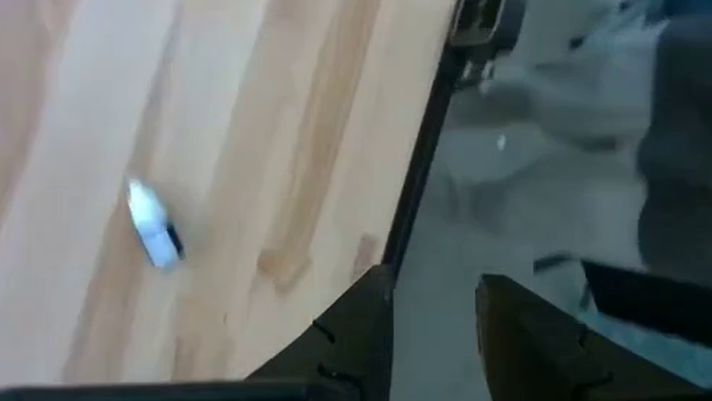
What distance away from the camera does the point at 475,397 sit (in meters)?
1.705

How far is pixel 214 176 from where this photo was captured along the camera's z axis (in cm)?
29.9

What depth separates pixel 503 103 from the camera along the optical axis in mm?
899

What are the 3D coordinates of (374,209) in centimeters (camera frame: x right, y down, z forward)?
(1.5, 0.7, 35.9)

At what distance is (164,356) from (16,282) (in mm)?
89

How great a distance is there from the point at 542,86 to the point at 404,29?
0.528 metres

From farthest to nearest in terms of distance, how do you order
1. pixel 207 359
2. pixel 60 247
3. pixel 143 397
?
1. pixel 207 359
2. pixel 60 247
3. pixel 143 397

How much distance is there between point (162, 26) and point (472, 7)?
0.716 feet

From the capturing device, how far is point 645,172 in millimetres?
572

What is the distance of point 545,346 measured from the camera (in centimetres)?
6.7

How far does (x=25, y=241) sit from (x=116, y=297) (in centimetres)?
5.4

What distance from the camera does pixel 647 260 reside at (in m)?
0.581

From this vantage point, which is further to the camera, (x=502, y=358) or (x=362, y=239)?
(x=362, y=239)

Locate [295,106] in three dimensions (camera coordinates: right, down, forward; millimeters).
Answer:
(-39, -62, 318)

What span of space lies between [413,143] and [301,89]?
0.100 m

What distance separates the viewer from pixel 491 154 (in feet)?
3.081

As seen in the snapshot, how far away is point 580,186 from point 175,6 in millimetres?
598

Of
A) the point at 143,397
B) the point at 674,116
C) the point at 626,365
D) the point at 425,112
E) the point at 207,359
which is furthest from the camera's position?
the point at 674,116

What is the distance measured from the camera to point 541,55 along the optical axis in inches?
64.64

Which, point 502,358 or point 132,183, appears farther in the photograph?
point 132,183

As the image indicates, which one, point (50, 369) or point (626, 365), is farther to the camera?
point (50, 369)

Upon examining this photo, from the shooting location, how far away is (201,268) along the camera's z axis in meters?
0.303

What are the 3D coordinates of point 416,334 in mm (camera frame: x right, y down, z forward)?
(198, 437, 1513)
